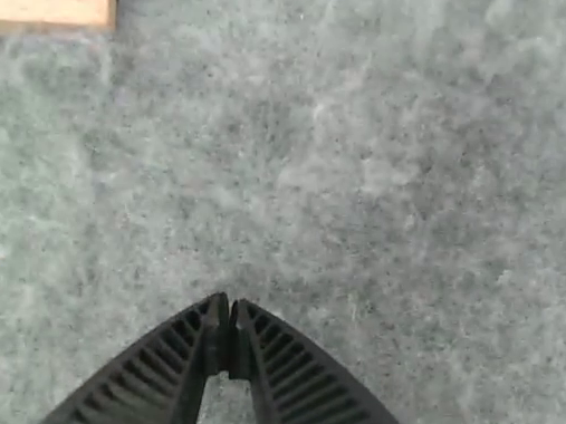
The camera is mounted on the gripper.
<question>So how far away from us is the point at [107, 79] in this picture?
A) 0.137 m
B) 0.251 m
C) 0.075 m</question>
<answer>A)</answer>
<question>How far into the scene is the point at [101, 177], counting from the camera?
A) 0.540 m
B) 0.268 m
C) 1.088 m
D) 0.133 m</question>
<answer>D)</answer>
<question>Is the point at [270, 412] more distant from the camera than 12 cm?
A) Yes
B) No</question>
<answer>B)</answer>
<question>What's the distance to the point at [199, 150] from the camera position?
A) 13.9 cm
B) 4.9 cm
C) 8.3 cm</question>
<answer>A)</answer>
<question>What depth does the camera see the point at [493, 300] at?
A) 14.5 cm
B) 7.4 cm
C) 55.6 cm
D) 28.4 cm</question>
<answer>A)</answer>
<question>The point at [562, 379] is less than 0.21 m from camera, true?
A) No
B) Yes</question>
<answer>B)</answer>
